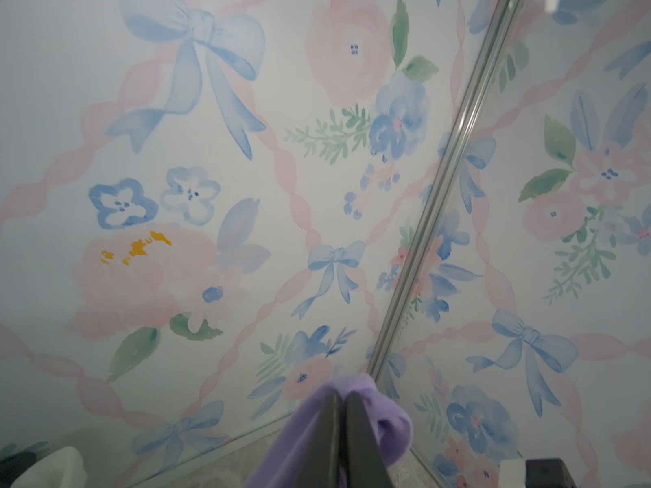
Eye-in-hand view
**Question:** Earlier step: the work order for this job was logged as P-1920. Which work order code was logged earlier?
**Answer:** P-1920

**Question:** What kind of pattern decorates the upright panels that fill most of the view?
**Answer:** pastel flowers, ribbons and bows

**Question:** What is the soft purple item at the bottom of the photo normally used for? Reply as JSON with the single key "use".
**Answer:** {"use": "wiping and cleaning surfaces"}

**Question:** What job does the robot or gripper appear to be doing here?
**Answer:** wiping a wall clean

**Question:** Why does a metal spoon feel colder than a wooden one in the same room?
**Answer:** Metal conducts heat away from your hand faster than wood does.

**Question:** Quick check: how far is the cloth seen at (393, 422) from the spot at pixel (426, 321) in inches? No need to be exact. Tell me briefly.
**Answer:** Around 27 inches.

**Question:** Which object has the greater depth, the spot at pixel (426, 321) or the cloth seen at (393, 422)? Tell me briefly.
**Answer:** The spot at pixel (426, 321).

